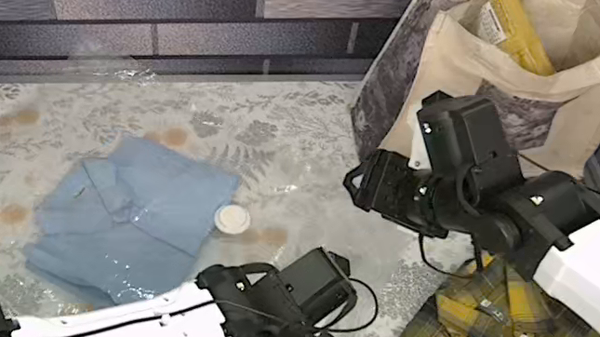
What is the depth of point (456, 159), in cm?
60.2
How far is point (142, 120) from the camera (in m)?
1.179
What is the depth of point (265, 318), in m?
0.587
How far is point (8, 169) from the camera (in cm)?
111.1
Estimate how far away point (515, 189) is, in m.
0.555
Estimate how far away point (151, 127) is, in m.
1.170
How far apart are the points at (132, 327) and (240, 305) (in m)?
0.112
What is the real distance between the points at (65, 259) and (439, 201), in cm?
54.7
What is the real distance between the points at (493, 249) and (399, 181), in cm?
15.8
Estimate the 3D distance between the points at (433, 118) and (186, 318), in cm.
27.9
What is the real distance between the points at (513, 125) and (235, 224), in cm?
41.0
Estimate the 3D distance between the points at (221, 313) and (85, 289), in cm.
41.8
